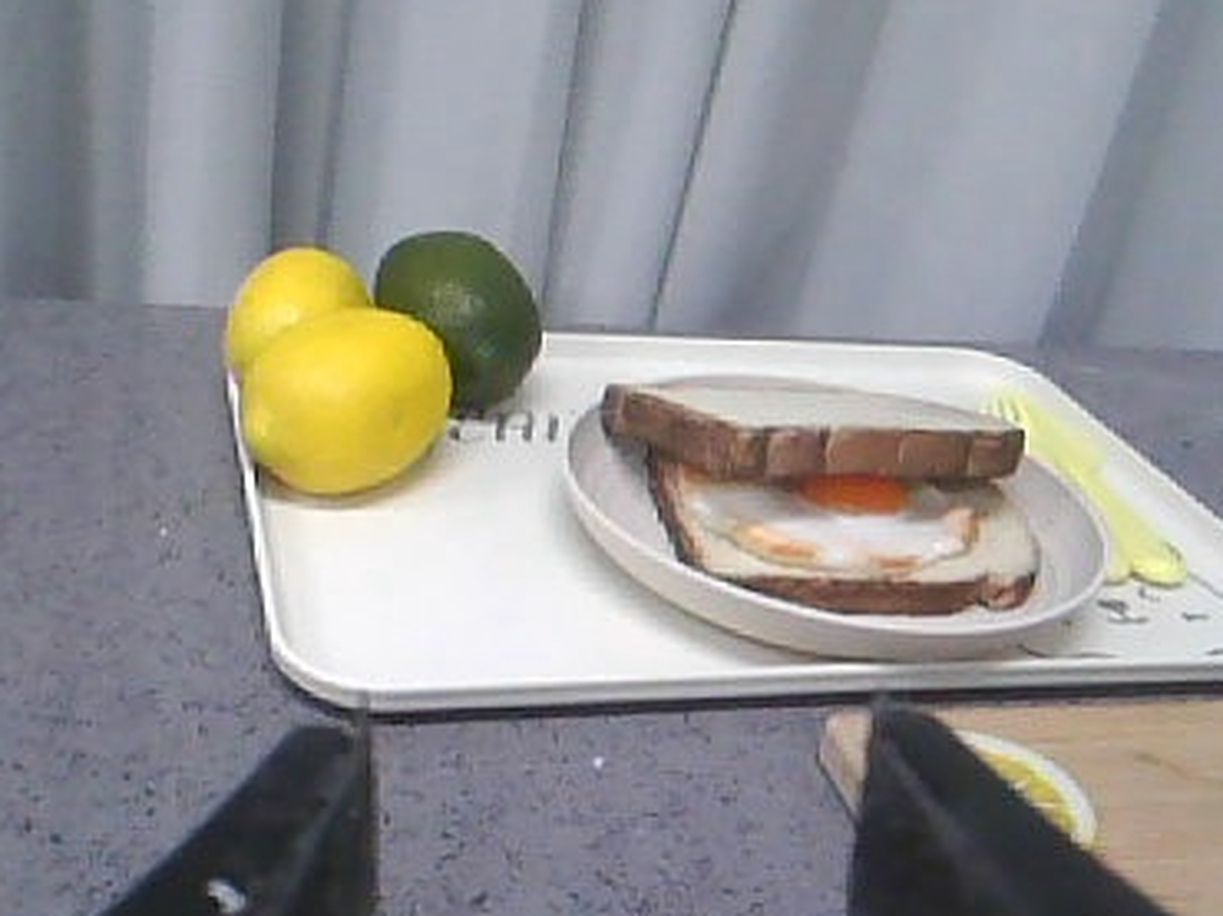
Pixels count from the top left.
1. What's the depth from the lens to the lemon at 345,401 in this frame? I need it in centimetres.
It's roughly 55.7 cm from the lens.
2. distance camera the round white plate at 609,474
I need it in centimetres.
61.9 cm from the camera.
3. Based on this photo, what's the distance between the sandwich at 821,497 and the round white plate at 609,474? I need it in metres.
Roughly 0.088 m.
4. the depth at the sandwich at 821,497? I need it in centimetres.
Looks like 57.3 cm.
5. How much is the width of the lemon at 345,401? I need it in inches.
About 2.9 in across.
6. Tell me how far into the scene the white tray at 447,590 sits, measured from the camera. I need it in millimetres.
I'd estimate 539 mm.
